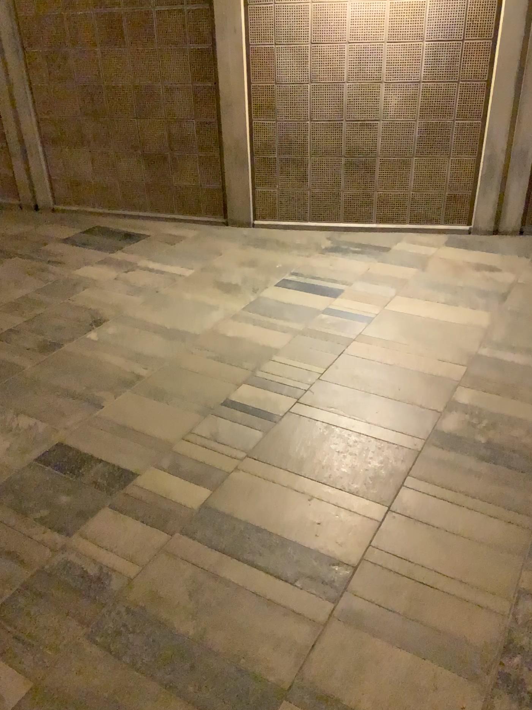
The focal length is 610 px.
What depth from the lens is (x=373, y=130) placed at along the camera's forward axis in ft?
14.4

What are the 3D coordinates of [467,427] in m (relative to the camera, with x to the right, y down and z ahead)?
(0.84, 0.30, 2.55)

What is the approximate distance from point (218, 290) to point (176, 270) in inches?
18.6

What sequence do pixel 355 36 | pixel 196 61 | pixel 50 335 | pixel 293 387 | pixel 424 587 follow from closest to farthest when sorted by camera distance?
1. pixel 424 587
2. pixel 293 387
3. pixel 50 335
4. pixel 355 36
5. pixel 196 61

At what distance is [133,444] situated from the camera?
2.54m

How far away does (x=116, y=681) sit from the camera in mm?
1641

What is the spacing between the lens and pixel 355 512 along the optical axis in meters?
2.15

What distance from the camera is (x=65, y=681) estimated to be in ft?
5.42

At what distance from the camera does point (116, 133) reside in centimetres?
489

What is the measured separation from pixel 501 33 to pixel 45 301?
3418mm

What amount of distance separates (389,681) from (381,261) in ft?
9.96

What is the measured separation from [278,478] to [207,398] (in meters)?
0.65

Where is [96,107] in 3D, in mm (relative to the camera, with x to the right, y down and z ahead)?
(-1369, -1995, 4860)

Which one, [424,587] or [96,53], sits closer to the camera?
[424,587]

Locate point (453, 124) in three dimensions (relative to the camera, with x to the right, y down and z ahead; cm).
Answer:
(132, -163, 426)

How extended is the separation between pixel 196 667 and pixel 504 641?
33.7 inches

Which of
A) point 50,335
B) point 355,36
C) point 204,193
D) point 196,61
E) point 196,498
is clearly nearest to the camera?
point 196,498

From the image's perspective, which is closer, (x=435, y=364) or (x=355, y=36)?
(x=435, y=364)

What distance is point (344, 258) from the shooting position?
4270 millimetres

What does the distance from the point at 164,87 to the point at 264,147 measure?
89 centimetres

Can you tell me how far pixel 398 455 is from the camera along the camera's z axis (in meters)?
2.41

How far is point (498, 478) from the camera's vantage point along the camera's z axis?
2.27m

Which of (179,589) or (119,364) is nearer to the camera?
(179,589)
